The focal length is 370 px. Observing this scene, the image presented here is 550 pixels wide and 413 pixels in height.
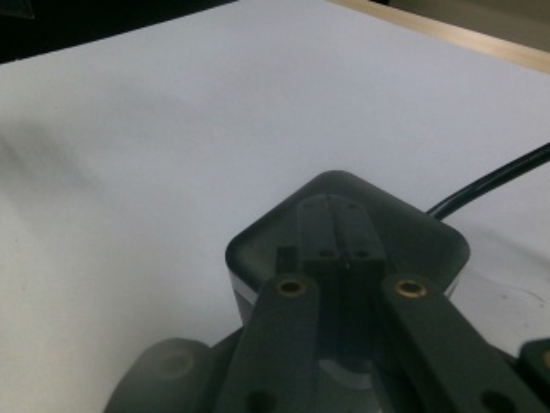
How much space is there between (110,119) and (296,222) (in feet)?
0.78

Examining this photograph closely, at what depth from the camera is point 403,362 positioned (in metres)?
0.06

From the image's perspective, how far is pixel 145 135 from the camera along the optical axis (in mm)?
270

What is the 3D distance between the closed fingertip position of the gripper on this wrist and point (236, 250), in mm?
28

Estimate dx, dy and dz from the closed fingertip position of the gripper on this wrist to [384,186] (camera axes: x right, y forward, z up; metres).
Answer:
(0.050, 0.105, 0.018)

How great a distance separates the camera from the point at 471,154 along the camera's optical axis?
23.3 centimetres

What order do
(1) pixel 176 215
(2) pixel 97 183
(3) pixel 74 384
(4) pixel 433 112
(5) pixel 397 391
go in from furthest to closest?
1. (4) pixel 433 112
2. (2) pixel 97 183
3. (1) pixel 176 215
4. (3) pixel 74 384
5. (5) pixel 397 391

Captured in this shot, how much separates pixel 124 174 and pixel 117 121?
6.7 centimetres

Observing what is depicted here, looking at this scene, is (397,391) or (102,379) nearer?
(397,391)

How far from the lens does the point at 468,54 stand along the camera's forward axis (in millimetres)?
338

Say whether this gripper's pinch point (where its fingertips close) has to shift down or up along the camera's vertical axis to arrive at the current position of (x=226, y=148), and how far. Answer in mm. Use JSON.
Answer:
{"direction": "up", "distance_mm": 45}

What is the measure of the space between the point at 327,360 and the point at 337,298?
13mm

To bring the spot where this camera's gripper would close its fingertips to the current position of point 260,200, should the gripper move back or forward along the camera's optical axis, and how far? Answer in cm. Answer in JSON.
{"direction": "forward", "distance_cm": 10.3}

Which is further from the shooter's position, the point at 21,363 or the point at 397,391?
the point at 21,363

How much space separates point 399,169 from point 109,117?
0.22 meters

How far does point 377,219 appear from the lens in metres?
0.10

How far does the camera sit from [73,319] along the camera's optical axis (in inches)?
6.59

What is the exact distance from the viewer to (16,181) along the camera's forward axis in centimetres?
23.9

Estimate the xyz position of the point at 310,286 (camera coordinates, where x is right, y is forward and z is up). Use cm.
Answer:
(0.7, 6.9, -1.5)

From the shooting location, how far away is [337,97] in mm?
295

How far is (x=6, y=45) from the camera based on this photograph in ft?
1.78

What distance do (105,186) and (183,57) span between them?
0.611 ft

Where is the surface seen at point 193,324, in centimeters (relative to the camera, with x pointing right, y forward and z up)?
(-3.5, 16.2, -5.1)

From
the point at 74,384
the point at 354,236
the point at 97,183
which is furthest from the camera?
the point at 97,183

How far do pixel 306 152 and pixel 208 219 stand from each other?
0.265 ft

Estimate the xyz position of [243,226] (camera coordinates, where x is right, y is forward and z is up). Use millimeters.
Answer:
(-17, 201, -11)

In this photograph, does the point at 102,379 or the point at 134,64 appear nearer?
the point at 102,379
